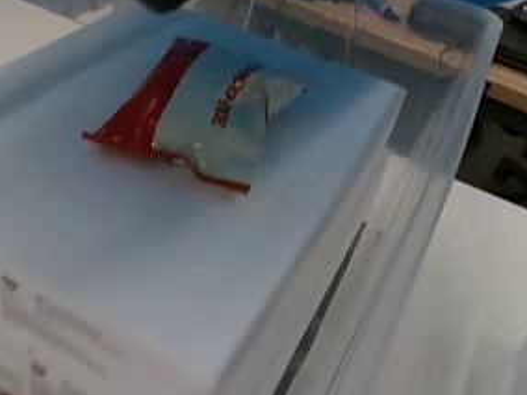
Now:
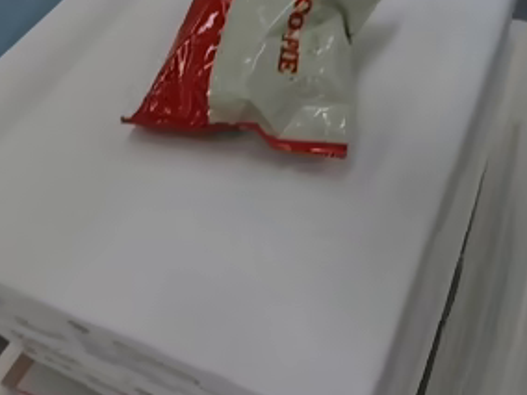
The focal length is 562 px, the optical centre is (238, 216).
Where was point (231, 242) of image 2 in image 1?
[153, 233]
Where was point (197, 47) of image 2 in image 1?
[154, 95]
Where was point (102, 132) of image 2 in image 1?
[65, 142]
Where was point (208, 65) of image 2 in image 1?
[160, 109]
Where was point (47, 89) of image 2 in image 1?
[25, 104]
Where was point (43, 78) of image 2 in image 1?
[23, 96]
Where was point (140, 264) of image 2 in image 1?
[79, 235]
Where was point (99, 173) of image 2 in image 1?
[57, 169]
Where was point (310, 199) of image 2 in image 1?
[218, 217]
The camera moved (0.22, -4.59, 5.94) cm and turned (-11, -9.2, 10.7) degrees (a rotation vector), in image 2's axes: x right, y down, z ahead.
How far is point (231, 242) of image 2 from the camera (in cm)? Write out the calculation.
In image 1: (153, 233)
Lens distortion: small
Without the rotation = (153, 233) rotated by (11, 9.2, -10.7) degrees = (238, 132)
Parallax in y = 132 − 242 = -110 px
Pixels from centre = 132 − 216 = -84 px
Depth = (focal length × move down − pixels from centre × move ahead) / parallax = (562 × (-4.59) − (-84) × 5.94) / (-110) = (-2579.58 − (-498.96)) / (-110) = -2080.62 / (-110) = 18.9 cm
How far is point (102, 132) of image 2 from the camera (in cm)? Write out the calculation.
In image 1: (65, 142)
Lens distortion: small
Without the rotation = (65, 142) rotated by (11, 9.2, -10.7) degrees = (134, 59)
Parallax in y = 59 − 132 = -73 px
Pixels from centre = 59 − 216 = -157 px
Depth = (focal length × move down − pixels from centre × move ahead) / parallax = (562 × (-4.59) − (-157) × 5.94) / (-73) = (-2579.58 − (-932.58)) / (-73) = -1647 / (-73) = 22.6 cm
